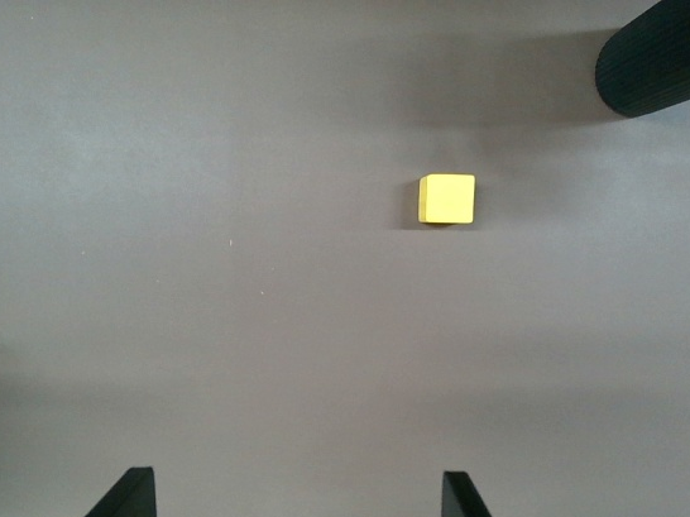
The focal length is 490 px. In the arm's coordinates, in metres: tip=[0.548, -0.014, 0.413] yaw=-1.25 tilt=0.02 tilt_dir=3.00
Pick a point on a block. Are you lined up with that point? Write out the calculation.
Block: at (449, 200)
Spot straight below the gripper: (326, 308)
Offset right in the image: about 0.131 m
Offset up in the image: about 0.119 m
Image right, in the arm's axes = (cos(yaw), sin(yaw)) = (cos(-1.25), sin(-1.25)) = (0.315, -0.949)
Image up, in the arm's axes = (-sin(yaw), cos(yaw)) = (0.949, 0.315)
Move = offset right * image right + offset up * image up = 0.131 * (0.315, -0.949) + 0.119 * (0.949, 0.315) = (0.154, -0.087) m
New position = tip + move = (0.548, -0.014) + (0.154, -0.087) = (0.702, -0.101) m
Distance to move = sqrt(0.154^2 + (-0.087)^2) = 0.177 m
Lined up (within 0.02 m)? 0.177 >= 0.02, so no
